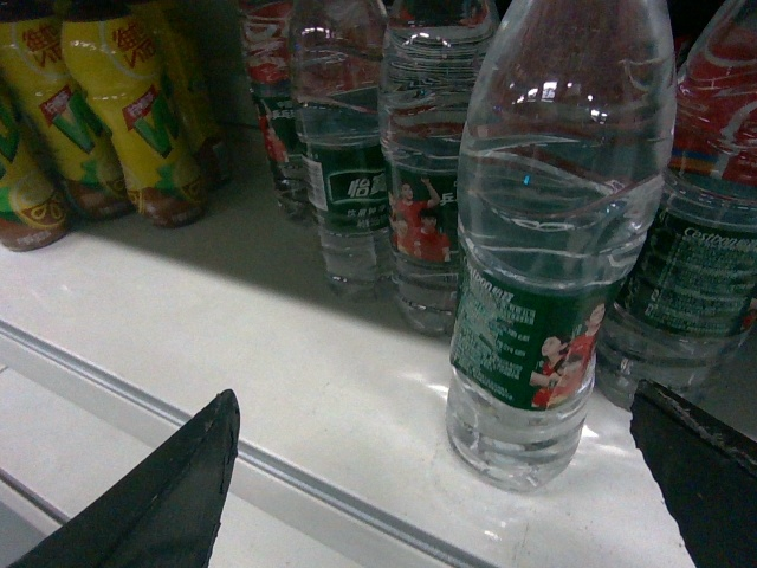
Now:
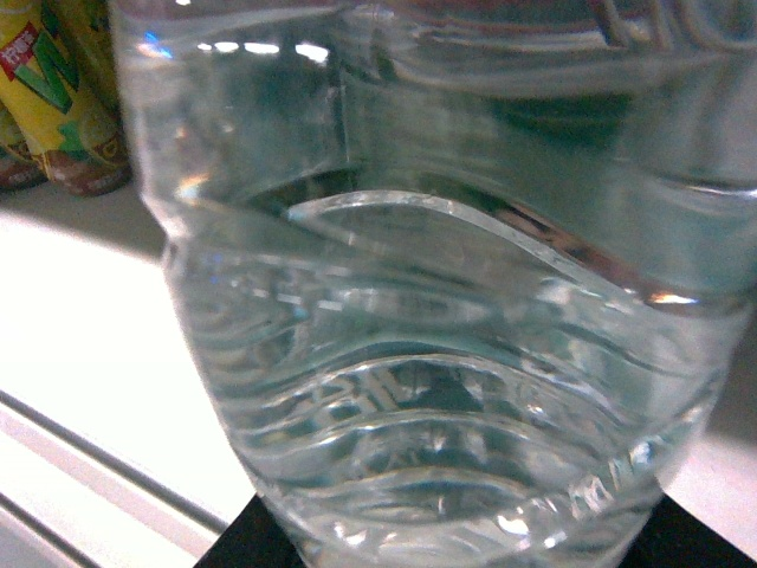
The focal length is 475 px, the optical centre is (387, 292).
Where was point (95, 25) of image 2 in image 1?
[191, 87]
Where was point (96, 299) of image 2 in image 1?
[189, 313]
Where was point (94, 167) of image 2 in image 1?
[179, 203]
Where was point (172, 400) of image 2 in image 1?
[269, 394]
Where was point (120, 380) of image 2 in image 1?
[221, 377]
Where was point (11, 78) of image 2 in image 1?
[129, 128]
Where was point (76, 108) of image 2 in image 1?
[173, 154]
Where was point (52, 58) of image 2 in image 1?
[163, 113]
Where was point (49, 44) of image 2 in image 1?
[163, 102]
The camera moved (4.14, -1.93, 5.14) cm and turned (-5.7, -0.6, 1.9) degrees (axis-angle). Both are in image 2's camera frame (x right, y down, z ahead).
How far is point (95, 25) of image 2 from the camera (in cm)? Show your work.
In image 1: (191, 87)
Lens distortion: small
Without the rotation = (191, 87) rotated by (5.7, 0.6, -1.9) degrees = (180, 36)
Disparity in x = 180 - 95 = 85 px
Pixels from centre = 180 - 387 = -207 px
Depth = (focal length · move right - pixels from centre · move ahead) / disparity = (475 · 4.14 - (-207) · 5.14) / 85 = (1966.5 - (-1063.98)) / 85 = 3030.48 / 85 = 35.7 cm
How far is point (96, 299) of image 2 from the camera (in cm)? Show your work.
In image 1: (189, 313)
Lens distortion: small
Without the rotation = (189, 313) rotated by (5.7, 0.6, -1.9) degrees = (195, 272)
Disparity in x = 195 - 96 = 99 px
Pixels from centre = 195 - 387 = -192 px
Depth = (focal length · move right - pixels from centre · move ahead) / disparity = (475 · 4.14 - (-192) · 5.14) / 99 = (1966.5 - (-986.88)) / 99 = 2953.38 / 99 = 29.8 cm
